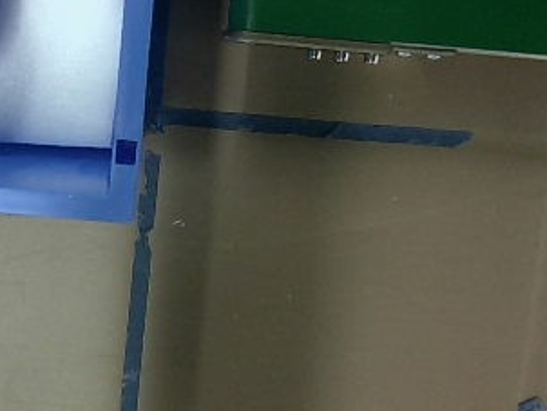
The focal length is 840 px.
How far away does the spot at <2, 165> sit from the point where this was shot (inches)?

15.1in.

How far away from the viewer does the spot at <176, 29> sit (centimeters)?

46.7cm.

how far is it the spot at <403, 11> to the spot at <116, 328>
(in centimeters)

24.0cm.

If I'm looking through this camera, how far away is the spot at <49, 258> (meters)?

0.478m.

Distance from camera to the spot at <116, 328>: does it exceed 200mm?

Yes.

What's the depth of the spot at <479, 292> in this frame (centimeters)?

51.6cm.

